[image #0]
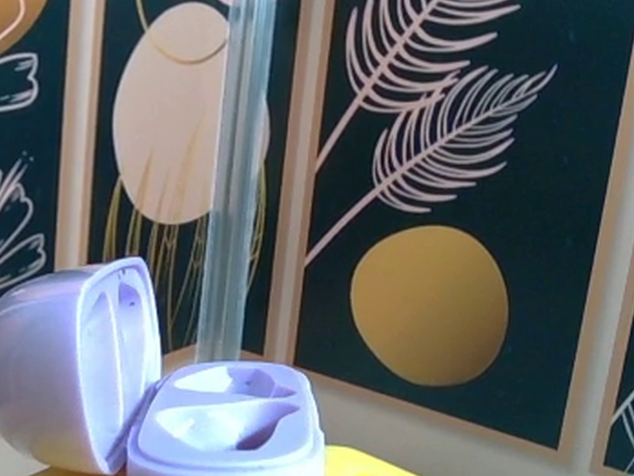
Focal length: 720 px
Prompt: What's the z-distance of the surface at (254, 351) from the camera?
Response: 36.3 inches

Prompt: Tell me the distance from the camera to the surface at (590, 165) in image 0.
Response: 28.6 inches

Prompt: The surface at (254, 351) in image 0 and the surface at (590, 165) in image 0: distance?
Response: 17.6 inches

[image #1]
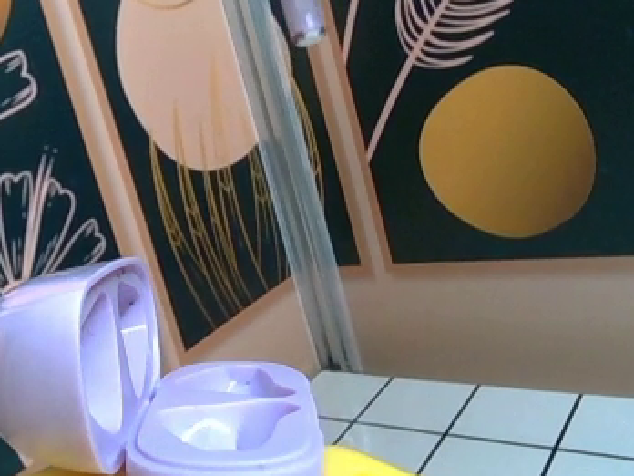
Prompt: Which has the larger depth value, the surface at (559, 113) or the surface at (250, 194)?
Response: the surface at (250, 194)

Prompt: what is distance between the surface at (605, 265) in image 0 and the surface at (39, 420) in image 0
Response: 28.6 inches

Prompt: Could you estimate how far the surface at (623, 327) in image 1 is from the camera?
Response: 30.1 inches

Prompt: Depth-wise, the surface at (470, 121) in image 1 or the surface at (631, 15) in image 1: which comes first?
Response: the surface at (631, 15) in image 1

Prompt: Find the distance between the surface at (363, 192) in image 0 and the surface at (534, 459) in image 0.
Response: 13.1 inches

